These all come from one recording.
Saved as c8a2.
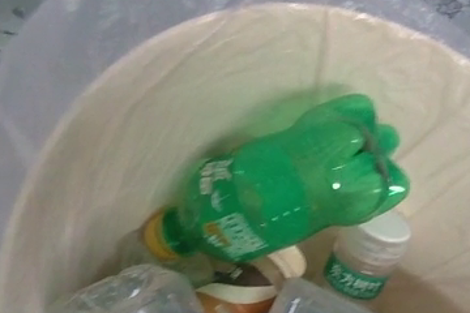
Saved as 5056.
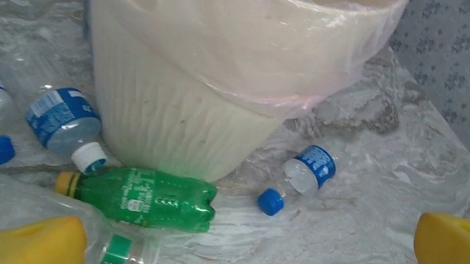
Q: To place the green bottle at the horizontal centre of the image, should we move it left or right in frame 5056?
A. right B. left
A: A
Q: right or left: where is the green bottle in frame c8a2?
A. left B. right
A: B
